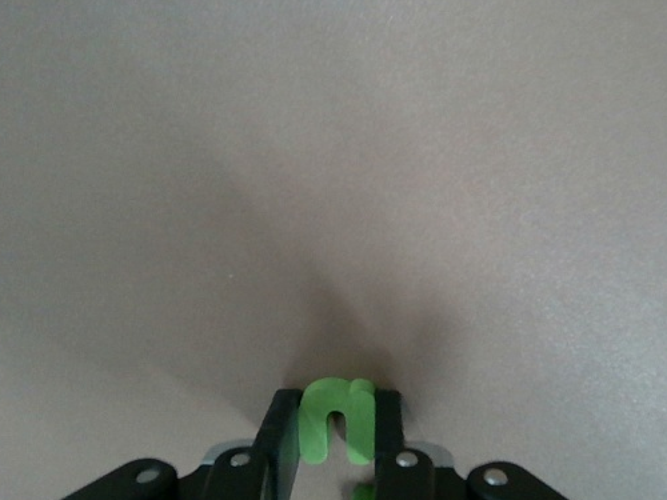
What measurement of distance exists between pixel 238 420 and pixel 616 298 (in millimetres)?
119

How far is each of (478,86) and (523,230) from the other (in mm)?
42

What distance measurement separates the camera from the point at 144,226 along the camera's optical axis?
0.15 meters

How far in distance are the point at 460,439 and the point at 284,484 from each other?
55mm

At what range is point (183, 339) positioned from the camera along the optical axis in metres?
0.16

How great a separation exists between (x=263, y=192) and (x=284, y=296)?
31 mm

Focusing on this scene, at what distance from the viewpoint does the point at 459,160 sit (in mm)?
141

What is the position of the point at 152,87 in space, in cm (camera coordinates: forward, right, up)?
(14.7, -5.0, 4.6)

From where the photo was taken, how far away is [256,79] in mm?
144

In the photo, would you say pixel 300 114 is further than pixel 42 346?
No

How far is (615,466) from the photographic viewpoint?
15.1 cm

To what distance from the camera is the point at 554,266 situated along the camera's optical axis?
0.469ft

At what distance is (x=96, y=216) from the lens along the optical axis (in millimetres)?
156

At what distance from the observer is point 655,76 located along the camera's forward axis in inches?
5.16

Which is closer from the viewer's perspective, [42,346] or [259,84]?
[259,84]

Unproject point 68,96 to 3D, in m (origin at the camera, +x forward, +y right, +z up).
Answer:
(0.151, -0.075, 0.044)

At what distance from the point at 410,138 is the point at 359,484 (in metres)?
0.11

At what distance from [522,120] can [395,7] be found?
46 millimetres

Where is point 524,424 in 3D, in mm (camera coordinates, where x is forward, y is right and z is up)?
(152, 58, -53)

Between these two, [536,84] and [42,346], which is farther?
[42,346]

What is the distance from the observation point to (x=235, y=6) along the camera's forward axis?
0.462 ft
